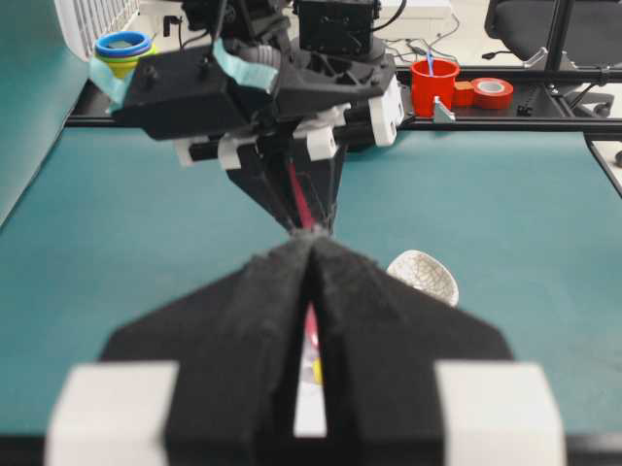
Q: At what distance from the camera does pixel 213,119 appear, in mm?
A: 290 mm or so.
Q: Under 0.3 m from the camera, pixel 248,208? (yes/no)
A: No.
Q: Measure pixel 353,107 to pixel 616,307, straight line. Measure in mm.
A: About 358 mm, straight-line.
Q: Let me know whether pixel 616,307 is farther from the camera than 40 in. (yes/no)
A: No.
